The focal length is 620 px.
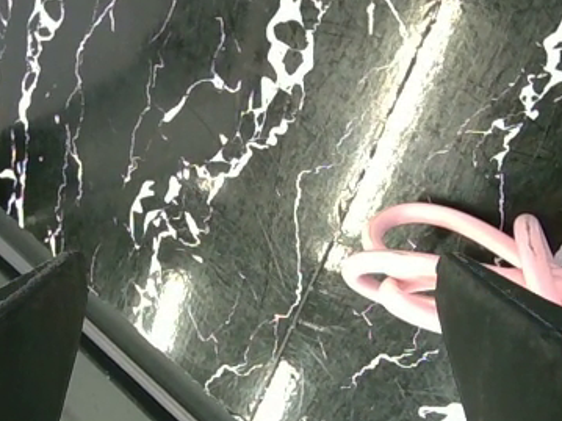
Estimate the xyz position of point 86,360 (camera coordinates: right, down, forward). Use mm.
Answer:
(-117, 90, 367)

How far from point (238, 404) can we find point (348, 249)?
0.11 metres

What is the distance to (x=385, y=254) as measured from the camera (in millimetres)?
192

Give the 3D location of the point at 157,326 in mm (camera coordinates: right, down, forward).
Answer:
(-66, 62, 327)

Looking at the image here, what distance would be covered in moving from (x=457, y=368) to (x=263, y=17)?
0.17m

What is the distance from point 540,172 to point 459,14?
0.06 m

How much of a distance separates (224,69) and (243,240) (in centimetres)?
7.7

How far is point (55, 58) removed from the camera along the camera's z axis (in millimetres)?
332

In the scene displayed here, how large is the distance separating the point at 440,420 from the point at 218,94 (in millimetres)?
165

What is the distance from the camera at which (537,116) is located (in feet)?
0.66

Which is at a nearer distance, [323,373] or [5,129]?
[323,373]

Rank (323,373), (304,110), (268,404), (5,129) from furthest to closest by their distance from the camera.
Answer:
(5,129) > (268,404) > (323,373) > (304,110)

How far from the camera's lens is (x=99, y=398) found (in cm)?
36.7

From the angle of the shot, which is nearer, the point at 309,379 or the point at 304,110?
the point at 304,110

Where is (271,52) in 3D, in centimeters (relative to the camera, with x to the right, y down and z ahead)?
(-0.4, -6.6, 25.4)

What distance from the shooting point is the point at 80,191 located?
1.121 feet

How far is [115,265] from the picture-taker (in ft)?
1.11

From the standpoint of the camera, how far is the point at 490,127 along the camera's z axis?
0.21 meters

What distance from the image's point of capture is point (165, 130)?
0.973 ft

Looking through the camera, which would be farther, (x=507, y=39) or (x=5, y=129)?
(x=5, y=129)

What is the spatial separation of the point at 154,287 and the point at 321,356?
0.10 metres

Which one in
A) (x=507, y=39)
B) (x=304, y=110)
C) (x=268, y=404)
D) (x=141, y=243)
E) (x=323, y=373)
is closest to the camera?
(x=507, y=39)

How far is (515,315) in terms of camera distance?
0.339 feet
